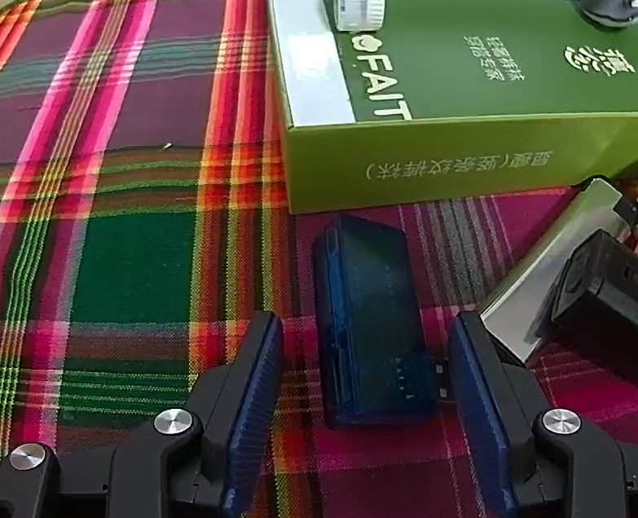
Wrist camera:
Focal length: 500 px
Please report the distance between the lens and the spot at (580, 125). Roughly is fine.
approximately 13 cm
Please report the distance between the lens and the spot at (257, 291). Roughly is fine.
approximately 14 cm
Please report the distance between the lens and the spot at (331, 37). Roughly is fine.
approximately 19 cm
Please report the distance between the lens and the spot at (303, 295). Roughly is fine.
approximately 14 cm
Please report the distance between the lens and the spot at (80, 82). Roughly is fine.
approximately 18 cm
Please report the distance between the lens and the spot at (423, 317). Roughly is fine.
approximately 13 cm
